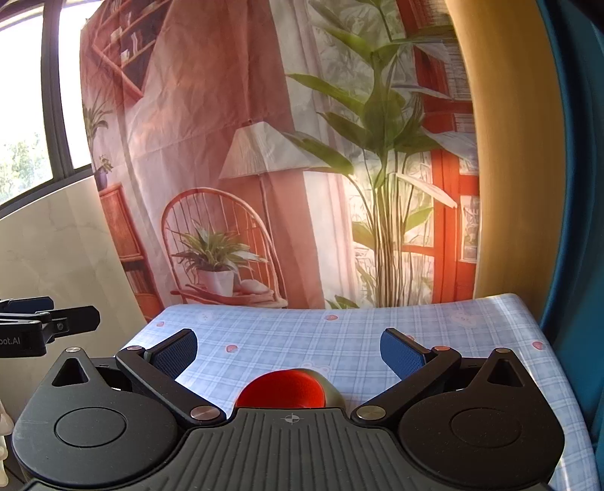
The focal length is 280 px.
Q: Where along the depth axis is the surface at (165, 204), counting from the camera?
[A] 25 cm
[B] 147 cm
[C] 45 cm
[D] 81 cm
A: [D]
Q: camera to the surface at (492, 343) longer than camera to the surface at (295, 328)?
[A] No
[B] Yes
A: [A]
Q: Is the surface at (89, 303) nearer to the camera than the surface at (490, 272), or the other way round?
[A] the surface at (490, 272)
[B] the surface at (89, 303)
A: [A]
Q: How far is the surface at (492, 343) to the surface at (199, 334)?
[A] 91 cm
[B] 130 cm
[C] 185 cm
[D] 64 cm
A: [D]
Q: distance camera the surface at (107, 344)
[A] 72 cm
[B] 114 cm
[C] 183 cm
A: [B]
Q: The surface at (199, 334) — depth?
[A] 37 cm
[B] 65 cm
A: [B]
